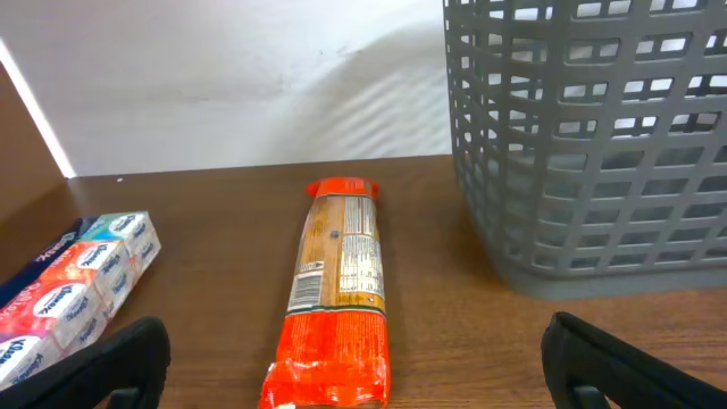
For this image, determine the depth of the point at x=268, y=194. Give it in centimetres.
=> It's about 53.9 cm away.
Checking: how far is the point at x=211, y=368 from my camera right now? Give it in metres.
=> That's 0.289 m.
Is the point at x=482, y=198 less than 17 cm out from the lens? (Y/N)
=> N
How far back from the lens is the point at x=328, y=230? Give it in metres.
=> The depth is 0.382 m.
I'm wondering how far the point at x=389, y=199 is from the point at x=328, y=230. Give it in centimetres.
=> Best guess: 14.2 cm.
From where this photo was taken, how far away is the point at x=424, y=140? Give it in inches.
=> The point at x=424, y=140 sits about 24.2 in away.
